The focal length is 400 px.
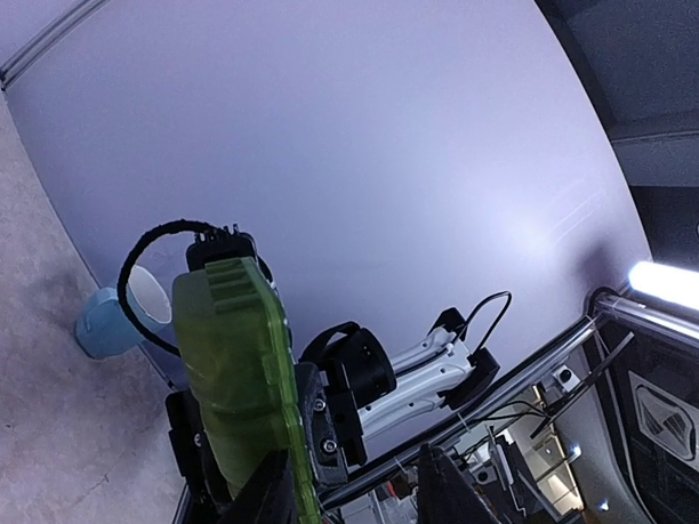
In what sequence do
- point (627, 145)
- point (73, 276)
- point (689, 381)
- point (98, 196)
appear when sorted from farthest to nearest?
1. point (689, 381)
2. point (627, 145)
3. point (98, 196)
4. point (73, 276)

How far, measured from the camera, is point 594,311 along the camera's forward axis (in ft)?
2.357

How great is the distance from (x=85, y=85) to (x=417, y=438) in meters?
0.885

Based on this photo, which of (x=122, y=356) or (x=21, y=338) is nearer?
(x=21, y=338)

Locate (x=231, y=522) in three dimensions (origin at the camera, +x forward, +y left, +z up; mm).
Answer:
(61, 22, -48)

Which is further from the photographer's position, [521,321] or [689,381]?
[689,381]

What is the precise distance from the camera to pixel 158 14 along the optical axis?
1.788ft

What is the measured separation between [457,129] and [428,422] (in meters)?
0.539

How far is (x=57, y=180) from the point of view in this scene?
0.562m

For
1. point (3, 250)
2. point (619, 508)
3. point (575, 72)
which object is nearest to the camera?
point (3, 250)

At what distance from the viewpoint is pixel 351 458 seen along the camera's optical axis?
206mm

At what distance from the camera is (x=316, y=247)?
64.3 cm

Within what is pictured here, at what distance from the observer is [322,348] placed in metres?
0.296

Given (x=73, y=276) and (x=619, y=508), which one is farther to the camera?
(x=619, y=508)

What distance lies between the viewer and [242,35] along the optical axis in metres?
0.573

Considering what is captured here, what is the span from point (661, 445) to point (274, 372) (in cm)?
466.8

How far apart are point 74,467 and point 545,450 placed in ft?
19.729

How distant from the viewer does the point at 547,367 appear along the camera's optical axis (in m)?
0.715

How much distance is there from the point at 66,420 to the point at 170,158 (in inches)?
16.72

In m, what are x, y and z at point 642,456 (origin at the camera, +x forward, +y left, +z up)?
(3.508, -3.471, -2.292)

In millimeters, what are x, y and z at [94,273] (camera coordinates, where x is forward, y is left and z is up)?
(588, 430, -18)

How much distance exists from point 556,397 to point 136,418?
0.735 meters

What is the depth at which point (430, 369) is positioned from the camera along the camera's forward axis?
0.393 meters
